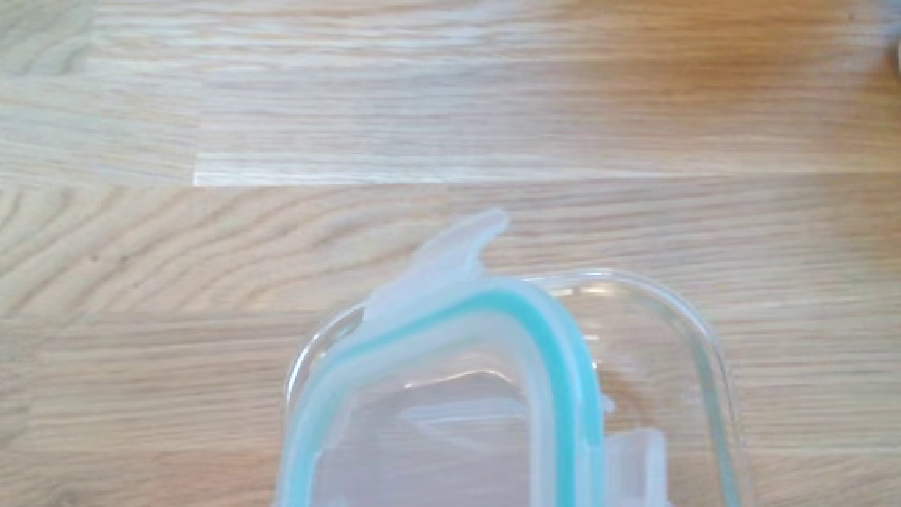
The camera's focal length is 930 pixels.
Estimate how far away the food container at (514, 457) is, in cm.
31.6
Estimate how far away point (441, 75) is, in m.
0.372
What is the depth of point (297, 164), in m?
0.364
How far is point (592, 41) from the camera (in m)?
0.370
